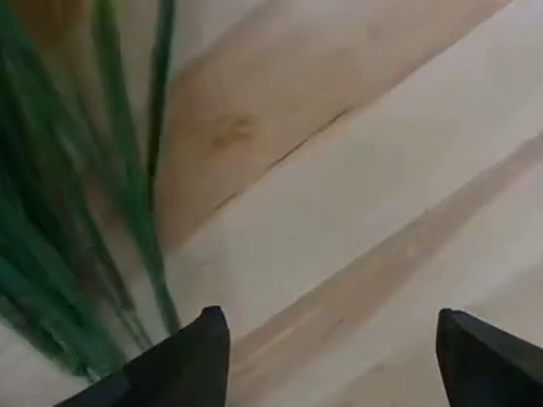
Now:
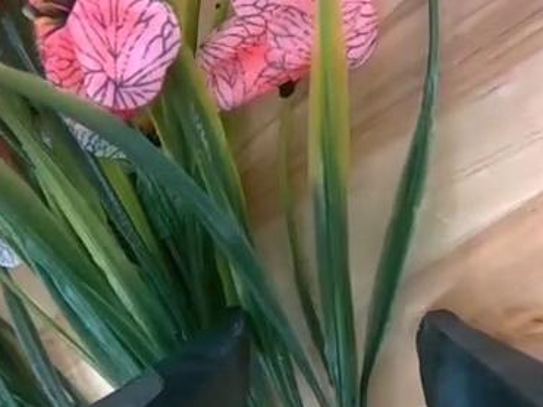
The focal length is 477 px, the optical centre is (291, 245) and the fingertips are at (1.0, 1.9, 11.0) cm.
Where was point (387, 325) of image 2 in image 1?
[160, 138]
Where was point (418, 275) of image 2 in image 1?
[172, 86]
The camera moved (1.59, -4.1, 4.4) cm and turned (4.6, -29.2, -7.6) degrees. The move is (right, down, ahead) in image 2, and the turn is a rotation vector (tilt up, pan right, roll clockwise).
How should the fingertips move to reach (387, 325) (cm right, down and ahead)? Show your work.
Match in image 1: (160, 138)
Lens distortion: small
With the camera's turn undone = (160, 138) rotated by (-4.6, 29.2, 7.6) degrees = (421, 179)
Parallax in y = 179 - 325 = -146 px
Pixels from centre = 179 - 245 = -66 px
Depth = (focal length · move down - pixels from centre · move ahead) / parallax = (477 · (-4.1) - (-66) · 4.4) / (-146) = (-1955.7 - (-290.4)) / (-146) = -1665.3 / (-146) = 11.4 cm
Right of the camera = (x - centre x) · depth / focal length = (387 - 291) · 11.4 / 477 = 2.3 cm
Down from the camera = (y - centre y) · depth / focal length = (325 - 245) · 11.4 / 477 = 1.9 cm
From the fingertips = (right, down, depth) - fingertips = (2.3, 1.9, 11.4) - (1.0, 1.9, 11.0) = (1.3, 0.0, 0.4) cm
Would the fingertips close on that exact spot? yes
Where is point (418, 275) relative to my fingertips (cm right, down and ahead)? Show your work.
Match in image 1: (172, 86)
Lens distortion: small
With the camera's turn undone = (172, 86) rotated by (-4.6, 29.2, 7.6) degrees = (440, 128)
Parallax in y = 128 - 275 = -147 px
Pixels from centre = 128 - 245 = -117 px
Depth = (focal length · move down - pixels from centre · move ahead) / parallax = (477 · (-4.1) - (-117) · 4.4) / (-147) = (-1955.7 - (-514.8)) / (-147) = -1440.9 / (-147) = 9.8 cm
Right of the camera = (x - centre x) · depth / focal length = (418 - 291) · 9.8 / 477 = 2.6 cm
Down from the camera = (y - centre y) · depth / focal length = (275 - 245) · 9.8 / 477 = 0.6 cm
From the fingertips = (right, down, depth) - fingertips = (2.6, 0.6, 9.8) - (1.0, 1.9, 11.0) = (1.6, -1.3, -1.2) cm
Would the fingertips close on that exact spot? maybe
